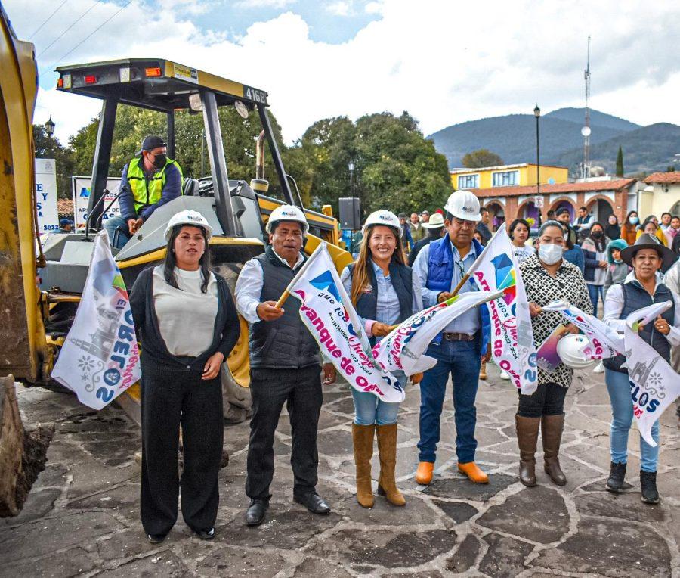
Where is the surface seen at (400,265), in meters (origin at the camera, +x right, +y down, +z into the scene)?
(0.42, -0.16, 4.50)

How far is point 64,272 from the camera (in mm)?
5613

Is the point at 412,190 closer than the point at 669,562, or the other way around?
the point at 669,562

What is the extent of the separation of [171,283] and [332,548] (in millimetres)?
1780

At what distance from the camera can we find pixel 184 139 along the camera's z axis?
18.4 m

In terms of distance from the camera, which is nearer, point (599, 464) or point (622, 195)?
point (599, 464)

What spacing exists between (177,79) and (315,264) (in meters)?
2.46

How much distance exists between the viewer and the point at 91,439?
5695 millimetres

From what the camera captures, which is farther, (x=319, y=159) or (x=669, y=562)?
(x=319, y=159)

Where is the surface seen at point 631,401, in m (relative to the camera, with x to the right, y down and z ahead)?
(2.02, 0.78, 4.50)

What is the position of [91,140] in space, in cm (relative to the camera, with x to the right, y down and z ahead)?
(-1117, -666, 2916)

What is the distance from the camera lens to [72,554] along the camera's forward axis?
3633 millimetres

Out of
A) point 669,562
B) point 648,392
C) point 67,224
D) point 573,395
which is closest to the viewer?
point 669,562

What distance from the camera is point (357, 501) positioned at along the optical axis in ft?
14.3

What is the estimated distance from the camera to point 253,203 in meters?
6.75

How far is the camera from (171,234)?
3.81m

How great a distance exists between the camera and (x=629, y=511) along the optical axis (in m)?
4.24

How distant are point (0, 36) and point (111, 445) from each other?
3504 millimetres

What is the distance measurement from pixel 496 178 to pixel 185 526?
205 feet

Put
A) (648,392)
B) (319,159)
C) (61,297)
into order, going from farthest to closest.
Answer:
(319,159) → (61,297) → (648,392)

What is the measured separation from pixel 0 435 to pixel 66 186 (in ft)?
108

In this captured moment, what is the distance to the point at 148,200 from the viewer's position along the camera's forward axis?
570 centimetres

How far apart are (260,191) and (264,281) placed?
11.6ft
